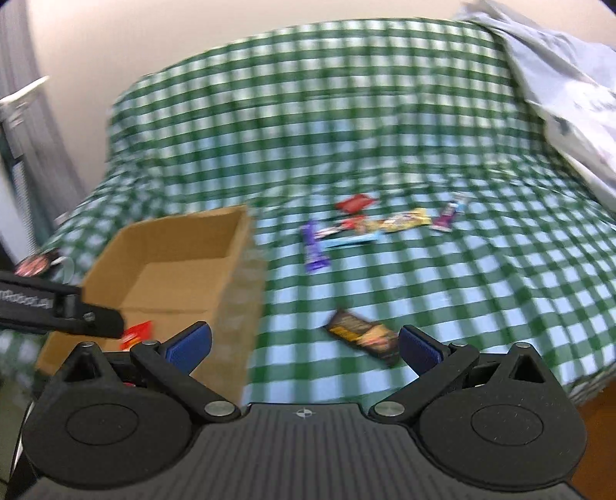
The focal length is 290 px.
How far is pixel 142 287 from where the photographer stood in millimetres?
499

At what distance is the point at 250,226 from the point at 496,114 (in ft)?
2.483

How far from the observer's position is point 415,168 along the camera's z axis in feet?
2.221

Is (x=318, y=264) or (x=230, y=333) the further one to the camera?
(x=318, y=264)

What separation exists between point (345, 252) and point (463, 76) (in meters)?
0.616

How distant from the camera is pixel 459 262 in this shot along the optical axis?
44.4 cm

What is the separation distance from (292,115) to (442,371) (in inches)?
28.02

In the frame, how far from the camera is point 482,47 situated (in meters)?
0.542

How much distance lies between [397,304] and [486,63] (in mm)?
752

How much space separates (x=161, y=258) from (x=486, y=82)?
3.154 ft

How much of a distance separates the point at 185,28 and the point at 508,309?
1046 millimetres

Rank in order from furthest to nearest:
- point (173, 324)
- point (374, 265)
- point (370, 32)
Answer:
point (370, 32) → point (374, 265) → point (173, 324)

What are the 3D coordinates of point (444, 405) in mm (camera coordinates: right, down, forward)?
(32, 34, 54)

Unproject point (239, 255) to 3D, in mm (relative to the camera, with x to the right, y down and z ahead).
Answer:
(-90, -2, 387)

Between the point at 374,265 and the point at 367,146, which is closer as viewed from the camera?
the point at 374,265

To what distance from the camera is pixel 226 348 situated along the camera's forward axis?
320 mm

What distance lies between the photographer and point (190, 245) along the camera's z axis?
521 mm

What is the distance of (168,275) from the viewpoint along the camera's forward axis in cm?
51.4

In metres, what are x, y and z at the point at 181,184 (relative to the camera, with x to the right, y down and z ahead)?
(-0.346, -0.204, 0.740)

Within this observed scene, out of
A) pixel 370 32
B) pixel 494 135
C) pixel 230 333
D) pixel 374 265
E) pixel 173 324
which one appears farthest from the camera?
pixel 494 135

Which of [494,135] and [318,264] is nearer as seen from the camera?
[318,264]

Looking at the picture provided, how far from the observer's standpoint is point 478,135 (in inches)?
25.37

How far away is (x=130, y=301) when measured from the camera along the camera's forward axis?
1.549 ft
